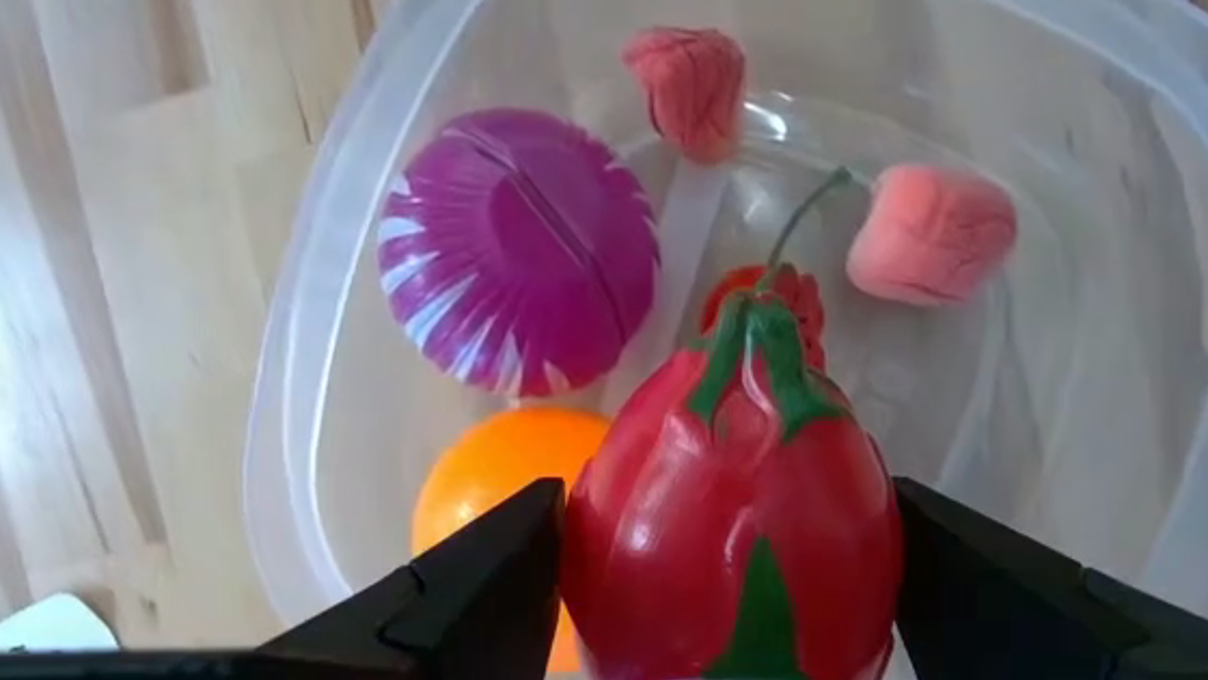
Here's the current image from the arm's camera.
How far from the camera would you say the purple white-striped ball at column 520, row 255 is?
Approximately 12.0 cm.
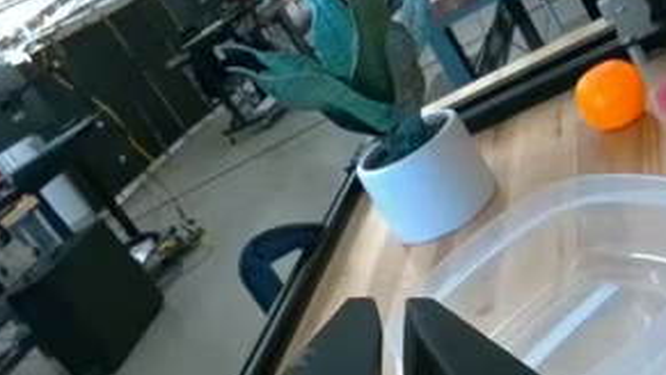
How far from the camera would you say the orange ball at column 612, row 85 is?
Approximately 56.3 cm.
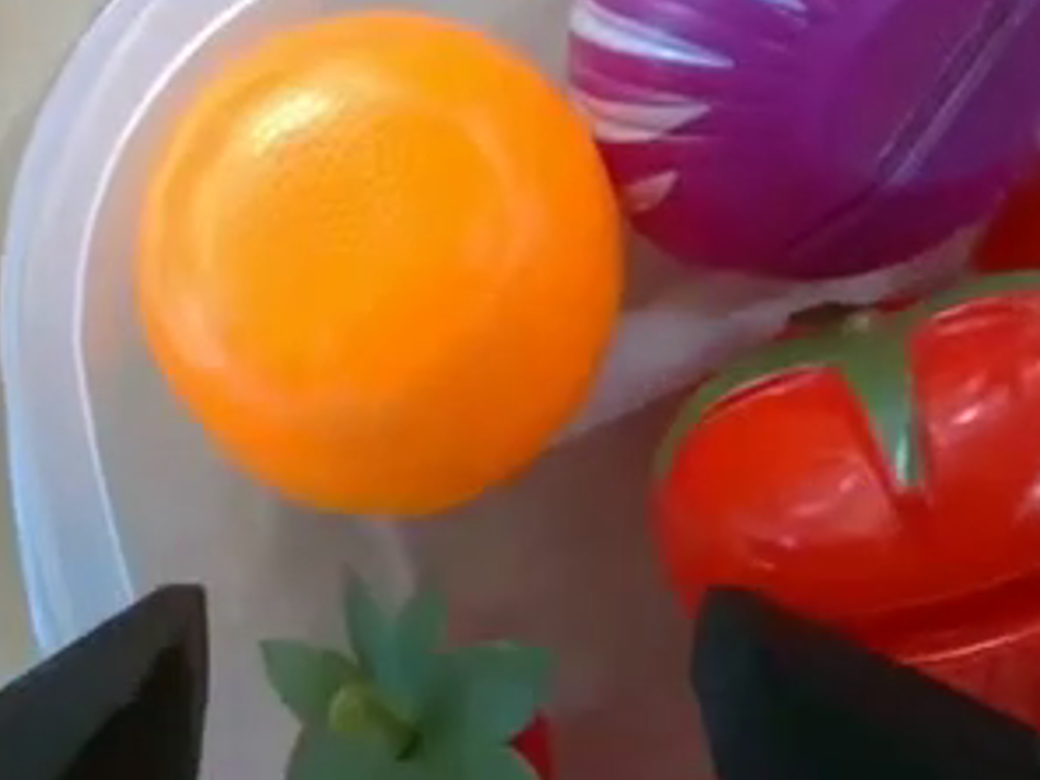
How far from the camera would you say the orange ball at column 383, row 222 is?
Approximately 10.2 cm.
